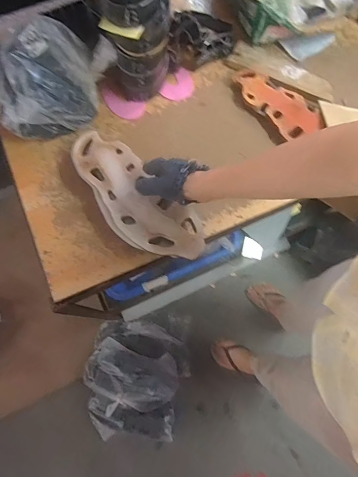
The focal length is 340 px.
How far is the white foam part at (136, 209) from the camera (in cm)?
61.3
